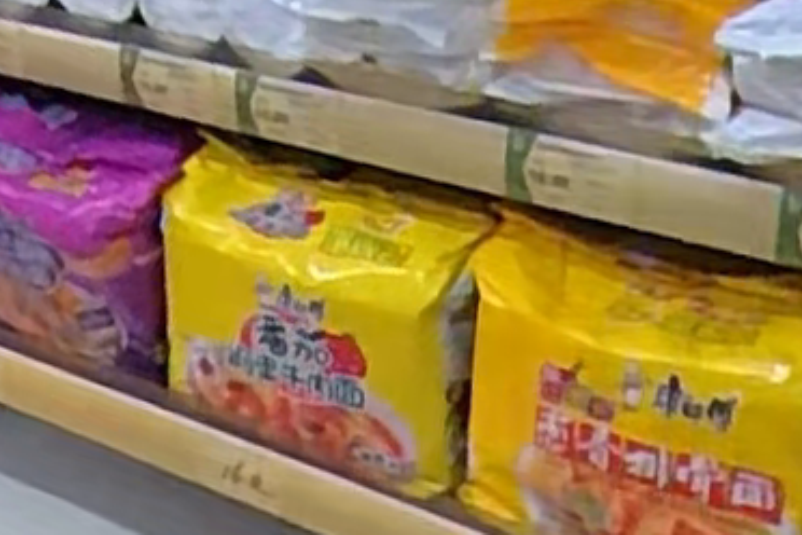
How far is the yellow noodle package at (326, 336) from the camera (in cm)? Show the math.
Edges: (164, 271), (470, 354)
Actual size ≈ 19.1 cm
Size in the image = √((470 − 164)² + (354 − 271)²) = 317 px
Focal length ≈ 1390 px
Distance from the camera = focal length × actual size / size in the image = 1390 × 19.1 / 317 = 83.8 cm
